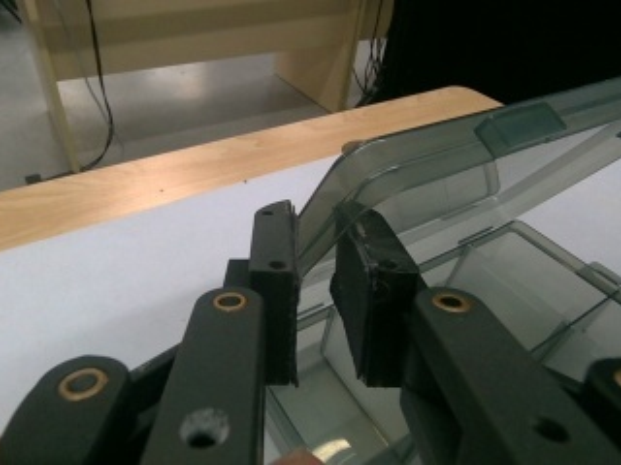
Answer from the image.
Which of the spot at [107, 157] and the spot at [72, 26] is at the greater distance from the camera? The spot at [107, 157].
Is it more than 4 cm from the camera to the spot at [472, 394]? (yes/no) Yes.
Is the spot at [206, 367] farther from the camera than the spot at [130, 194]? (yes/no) No.
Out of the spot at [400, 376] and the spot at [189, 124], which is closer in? The spot at [400, 376].
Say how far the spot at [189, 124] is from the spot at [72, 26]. 66.6 cm.
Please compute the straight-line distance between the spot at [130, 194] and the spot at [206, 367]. 32.3 cm.
